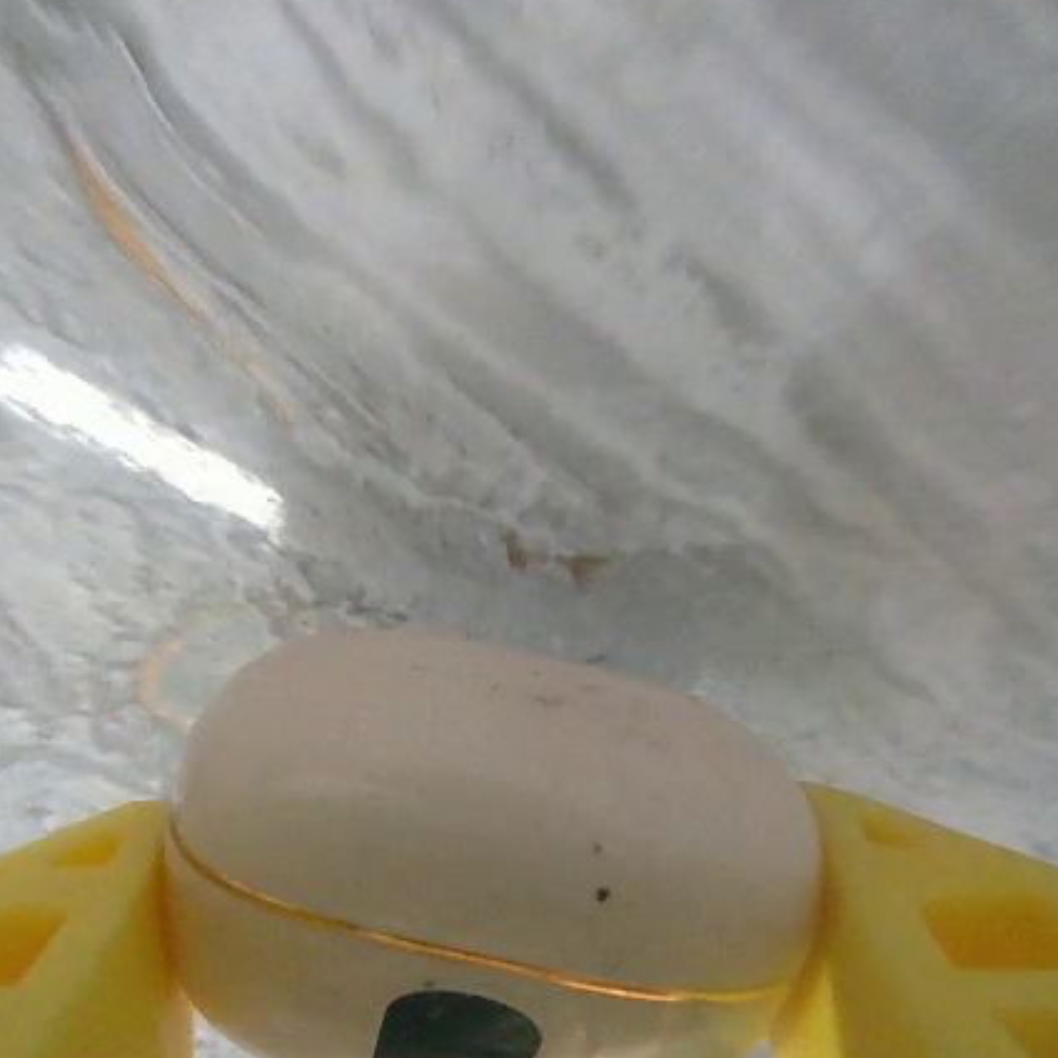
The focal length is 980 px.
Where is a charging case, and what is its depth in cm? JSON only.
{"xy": [462, 862], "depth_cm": 6.9}
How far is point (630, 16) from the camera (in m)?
0.09
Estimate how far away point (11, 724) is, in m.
0.13
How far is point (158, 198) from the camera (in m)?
0.10
